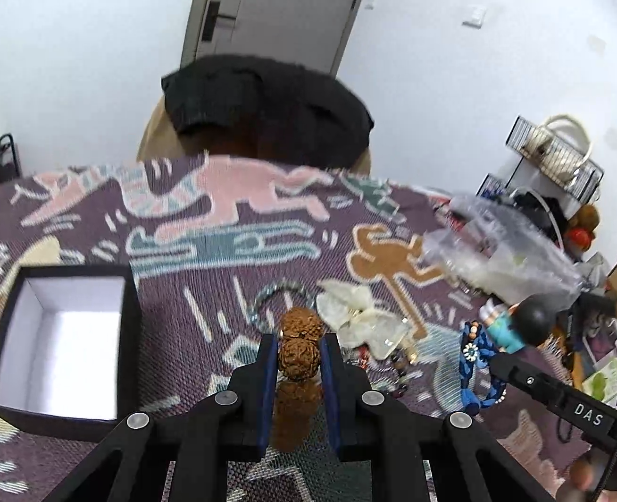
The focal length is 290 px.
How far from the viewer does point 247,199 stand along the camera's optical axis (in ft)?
1.252

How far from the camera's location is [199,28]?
1.051 m

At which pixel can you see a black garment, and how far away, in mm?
(266,108), 556 mm

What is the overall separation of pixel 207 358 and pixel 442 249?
30.6cm

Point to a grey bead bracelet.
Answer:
(270,302)

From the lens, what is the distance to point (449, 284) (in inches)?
14.56

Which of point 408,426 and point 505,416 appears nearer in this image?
point 408,426

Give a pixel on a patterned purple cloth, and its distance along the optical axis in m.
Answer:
(209,231), 0.314 m

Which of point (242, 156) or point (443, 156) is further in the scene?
point (443, 156)

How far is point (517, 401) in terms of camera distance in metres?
0.241

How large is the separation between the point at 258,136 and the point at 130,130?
1188mm

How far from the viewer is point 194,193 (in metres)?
0.356

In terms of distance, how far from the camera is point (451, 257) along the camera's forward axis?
1.141 ft

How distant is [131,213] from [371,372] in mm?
314

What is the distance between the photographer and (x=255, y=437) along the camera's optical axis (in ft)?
0.203

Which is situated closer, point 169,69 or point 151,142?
point 151,142

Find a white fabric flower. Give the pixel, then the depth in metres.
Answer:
[360,321], 0.254 metres

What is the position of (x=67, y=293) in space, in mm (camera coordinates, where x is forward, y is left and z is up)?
(169, 190, -31)

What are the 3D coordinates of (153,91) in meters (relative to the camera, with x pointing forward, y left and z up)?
(1.198, 0.795, 0.848)

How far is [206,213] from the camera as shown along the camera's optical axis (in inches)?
13.26

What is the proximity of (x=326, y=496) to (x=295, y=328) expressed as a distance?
0.437ft
